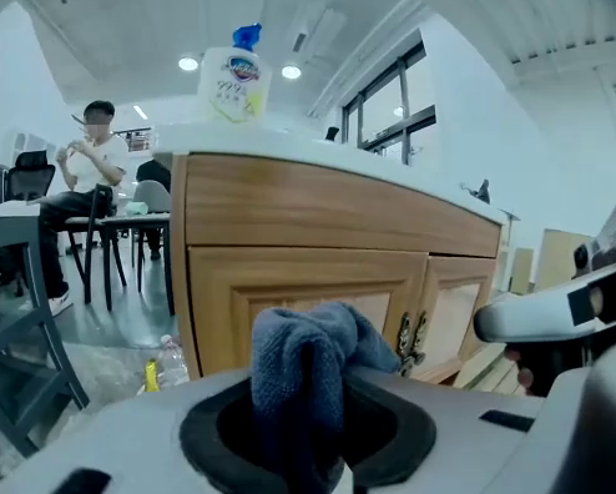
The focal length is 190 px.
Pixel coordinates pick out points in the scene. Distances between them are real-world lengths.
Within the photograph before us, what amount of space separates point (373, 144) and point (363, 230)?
188.80 inches

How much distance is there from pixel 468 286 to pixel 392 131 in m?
4.287

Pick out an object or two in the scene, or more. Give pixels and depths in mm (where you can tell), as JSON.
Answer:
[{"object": "cloth", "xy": [308, 369]}, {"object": "cabinet doors", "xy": [277, 282], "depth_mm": 167}]

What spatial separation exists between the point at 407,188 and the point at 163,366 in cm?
75.6

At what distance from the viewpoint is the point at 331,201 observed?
17.3 cm

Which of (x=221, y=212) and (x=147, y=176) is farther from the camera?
(x=147, y=176)

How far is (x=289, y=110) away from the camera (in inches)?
206.75

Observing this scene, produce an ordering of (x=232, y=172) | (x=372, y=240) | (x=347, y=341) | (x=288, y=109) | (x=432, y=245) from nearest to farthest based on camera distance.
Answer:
(x=347, y=341) → (x=232, y=172) → (x=372, y=240) → (x=432, y=245) → (x=288, y=109)

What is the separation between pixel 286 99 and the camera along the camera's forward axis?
4996 mm

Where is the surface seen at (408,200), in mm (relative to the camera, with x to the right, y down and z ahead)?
(117, -56, 206)

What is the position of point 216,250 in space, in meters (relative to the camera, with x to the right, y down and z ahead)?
(-0.075, 0.001, 0.144)

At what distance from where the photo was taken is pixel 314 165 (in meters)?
0.166

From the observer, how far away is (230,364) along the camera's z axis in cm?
15.6

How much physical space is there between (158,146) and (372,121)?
5.322 meters

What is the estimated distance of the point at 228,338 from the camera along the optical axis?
155 mm

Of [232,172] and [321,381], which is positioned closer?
[321,381]

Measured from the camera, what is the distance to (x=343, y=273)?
0.188 m

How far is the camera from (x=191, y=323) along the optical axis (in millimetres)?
140
